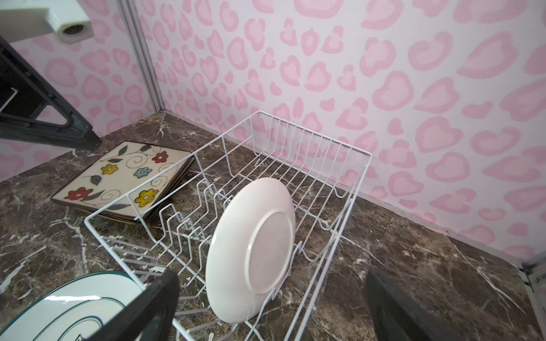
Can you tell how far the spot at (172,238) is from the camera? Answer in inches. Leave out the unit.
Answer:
15.5
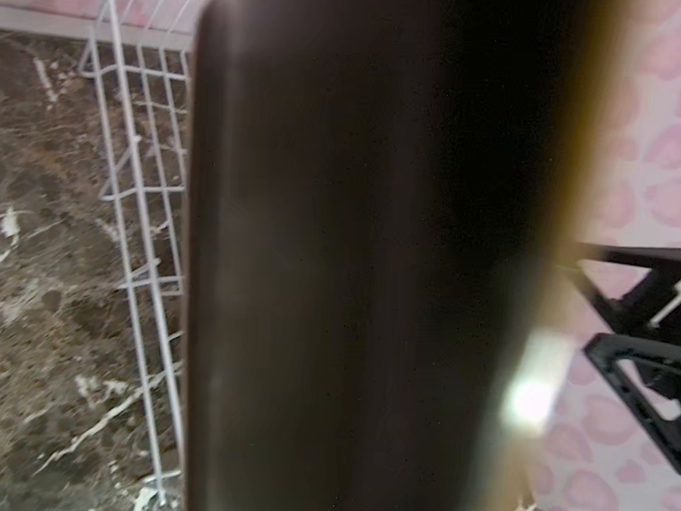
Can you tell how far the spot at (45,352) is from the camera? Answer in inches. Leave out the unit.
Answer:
13.8
